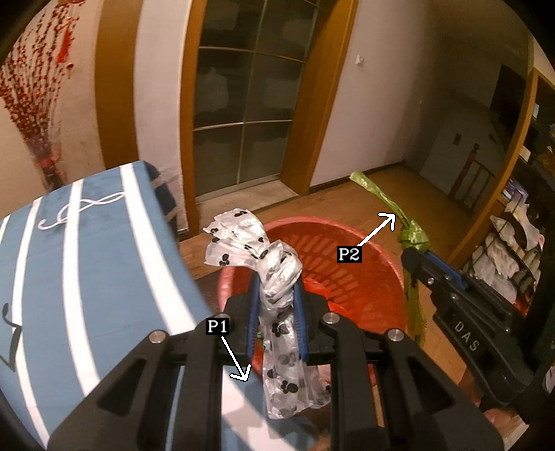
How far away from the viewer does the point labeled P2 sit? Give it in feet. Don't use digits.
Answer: six feet
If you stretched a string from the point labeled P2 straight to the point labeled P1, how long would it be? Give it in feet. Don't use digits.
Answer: seven feet
